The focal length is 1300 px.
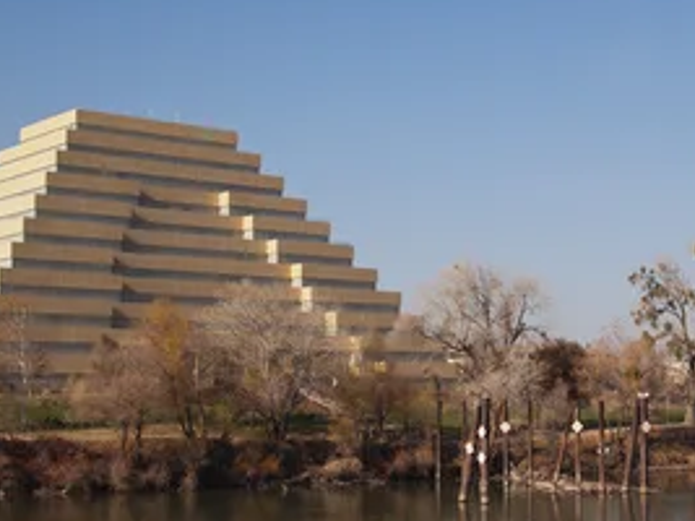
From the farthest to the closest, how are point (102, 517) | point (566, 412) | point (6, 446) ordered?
point (566, 412), point (6, 446), point (102, 517)

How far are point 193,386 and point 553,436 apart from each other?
2072 cm

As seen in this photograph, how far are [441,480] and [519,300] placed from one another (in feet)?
40.4

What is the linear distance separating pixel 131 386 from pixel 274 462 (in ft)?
27.7

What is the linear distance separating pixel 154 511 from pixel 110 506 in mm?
3118

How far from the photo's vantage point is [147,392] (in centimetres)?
6769

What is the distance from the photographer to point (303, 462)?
70.2m

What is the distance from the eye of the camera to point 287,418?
73.7m

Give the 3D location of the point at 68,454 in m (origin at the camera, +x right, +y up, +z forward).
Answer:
(-13.68, -9.62, 66.08)

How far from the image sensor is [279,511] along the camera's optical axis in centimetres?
5666

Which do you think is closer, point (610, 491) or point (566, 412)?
point (610, 491)

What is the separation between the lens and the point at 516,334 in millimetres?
74905

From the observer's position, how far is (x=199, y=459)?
67.6m

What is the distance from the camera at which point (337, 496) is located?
63.5 m

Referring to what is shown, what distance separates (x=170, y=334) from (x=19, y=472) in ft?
37.6

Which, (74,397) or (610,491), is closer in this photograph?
(610,491)

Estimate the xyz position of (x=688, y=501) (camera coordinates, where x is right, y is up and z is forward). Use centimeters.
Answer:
(1529, -1084, 5713)

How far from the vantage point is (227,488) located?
67077mm

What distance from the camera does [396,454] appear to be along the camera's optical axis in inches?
2822

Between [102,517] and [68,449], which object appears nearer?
[102,517]

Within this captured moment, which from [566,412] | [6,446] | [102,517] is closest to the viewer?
[102,517]

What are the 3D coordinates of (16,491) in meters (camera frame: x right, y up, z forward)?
(-15.65, -11.01, 63.92)

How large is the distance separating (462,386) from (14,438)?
78.4ft
